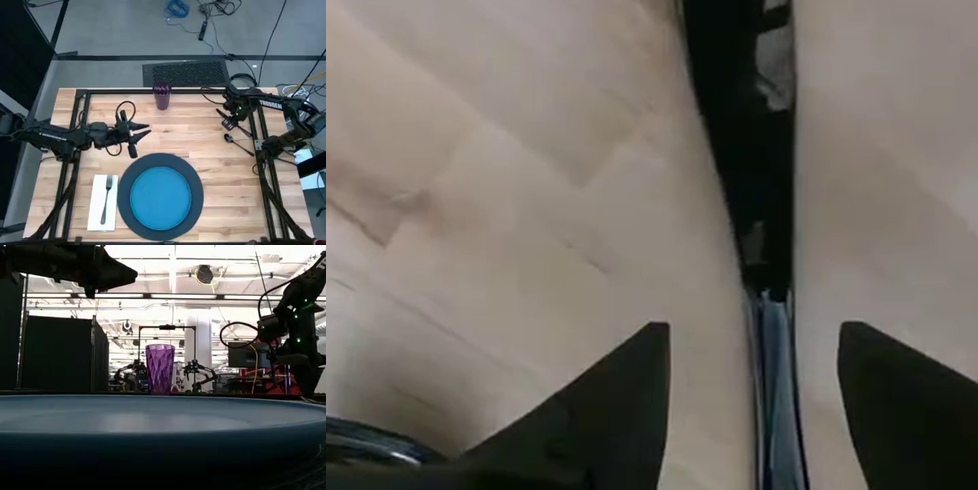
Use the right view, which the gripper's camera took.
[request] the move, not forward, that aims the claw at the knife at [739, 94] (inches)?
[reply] left: 0.1, up: 1.7
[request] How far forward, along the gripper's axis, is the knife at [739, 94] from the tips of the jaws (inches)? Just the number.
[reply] 0.8
